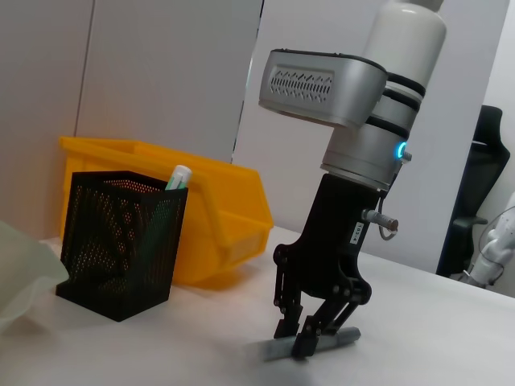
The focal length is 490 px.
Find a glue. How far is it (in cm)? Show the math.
Pixel: (179, 175)
Edges: (175, 189), (186, 166)
Apparent size = √((186 − 175)² + (189 − 166)²) = 25 px
Real size ≈ 2.2 cm
Depth = focal length × real size / apparent size = 490 × 2.2 / 25 = 43.1 cm
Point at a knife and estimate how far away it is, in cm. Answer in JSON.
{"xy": [342, 338], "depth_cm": 44.3}
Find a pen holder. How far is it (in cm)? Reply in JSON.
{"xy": [121, 240], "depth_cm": 39.7}
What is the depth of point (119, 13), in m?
0.582
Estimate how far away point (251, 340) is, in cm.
42.1
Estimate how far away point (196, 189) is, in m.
0.479
